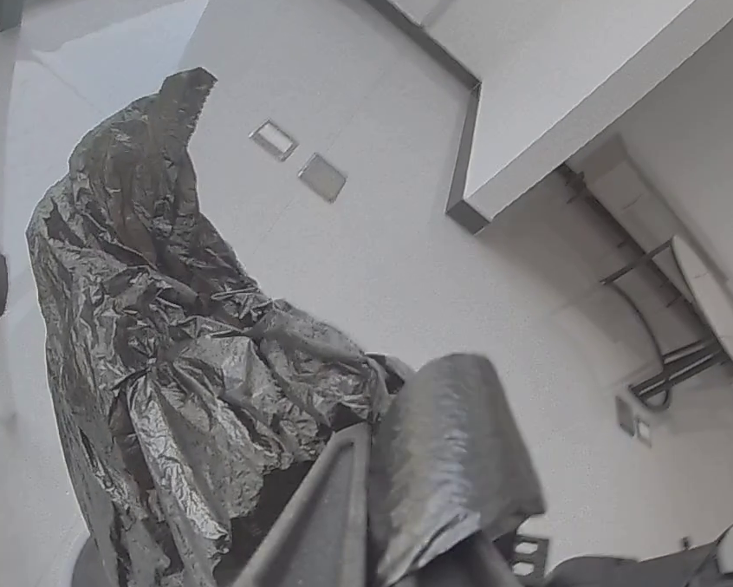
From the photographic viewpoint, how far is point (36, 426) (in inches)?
22.36

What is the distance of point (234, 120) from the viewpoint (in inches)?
43.07

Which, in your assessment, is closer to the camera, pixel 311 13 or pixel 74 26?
pixel 74 26

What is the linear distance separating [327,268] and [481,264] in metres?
0.638

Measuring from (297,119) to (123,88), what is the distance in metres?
0.513

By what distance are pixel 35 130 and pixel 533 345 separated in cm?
149.1

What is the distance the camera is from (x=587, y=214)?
8.147ft

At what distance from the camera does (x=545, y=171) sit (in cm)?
130.7

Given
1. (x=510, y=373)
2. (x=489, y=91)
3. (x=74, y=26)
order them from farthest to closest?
(x=489, y=91) → (x=510, y=373) → (x=74, y=26)

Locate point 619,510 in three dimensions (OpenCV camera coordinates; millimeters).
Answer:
(809, 737, 1319)

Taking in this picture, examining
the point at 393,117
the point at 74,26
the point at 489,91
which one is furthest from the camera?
the point at 489,91

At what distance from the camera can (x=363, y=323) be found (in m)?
1.054

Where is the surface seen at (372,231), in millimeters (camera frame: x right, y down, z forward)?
(15, -167, 1226)

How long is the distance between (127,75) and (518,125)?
1.226 meters

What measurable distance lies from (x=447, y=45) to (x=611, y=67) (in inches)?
53.60

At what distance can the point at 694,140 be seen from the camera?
2031 millimetres

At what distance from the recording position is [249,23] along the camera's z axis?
1.334 m

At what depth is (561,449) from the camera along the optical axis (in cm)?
128.2

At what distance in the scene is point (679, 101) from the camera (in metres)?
1.921

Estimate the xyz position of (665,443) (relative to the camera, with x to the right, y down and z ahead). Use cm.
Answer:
(127.5, 69.6, 172.5)

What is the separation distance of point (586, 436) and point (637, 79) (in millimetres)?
1108

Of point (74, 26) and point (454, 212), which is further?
point (454, 212)

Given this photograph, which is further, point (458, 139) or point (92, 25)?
point (458, 139)
